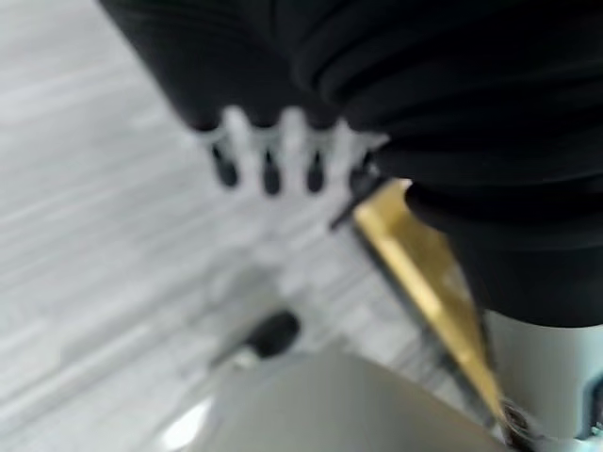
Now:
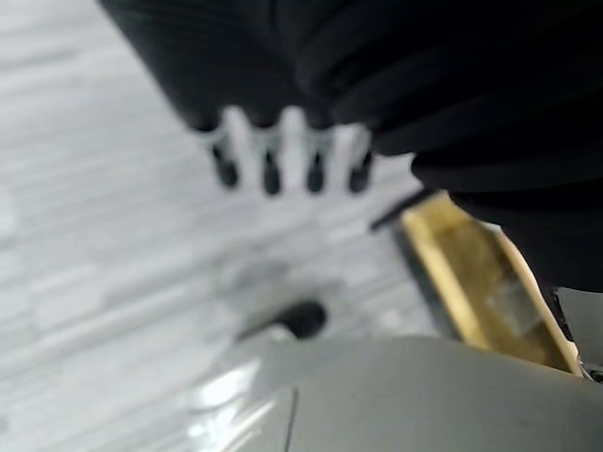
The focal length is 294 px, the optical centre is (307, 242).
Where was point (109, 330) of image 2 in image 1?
[73, 385]
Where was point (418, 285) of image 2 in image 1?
[381, 276]
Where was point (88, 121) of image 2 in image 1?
[13, 168]
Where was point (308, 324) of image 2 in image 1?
[280, 337]
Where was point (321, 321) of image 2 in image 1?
[295, 330]
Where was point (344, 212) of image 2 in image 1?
[300, 218]
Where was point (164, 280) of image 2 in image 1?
[124, 321]
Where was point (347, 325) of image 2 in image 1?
[321, 328]
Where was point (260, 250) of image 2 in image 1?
[221, 270]
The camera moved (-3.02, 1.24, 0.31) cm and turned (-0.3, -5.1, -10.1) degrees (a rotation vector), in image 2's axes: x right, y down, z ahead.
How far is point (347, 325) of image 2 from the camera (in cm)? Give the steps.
In image 1: (321, 328)
Lens distortion: small
Without the rotation = (321, 328) rotated by (0.3, 5.1, 10.1) degrees = (332, 330)
Disparity in x = 332 − 347 = -15 px
Pixels from centre = 332 − 307 = 25 px
Depth = (focal length × move right − pixels from centre × move ahead) ÷ disparity = (294 × (-3.02) − 25 × 0.31) ÷ (-15) = (-887.88 − 7.75) ÷ (-15) = -895.63 ÷ (-15) = 59.7 cm
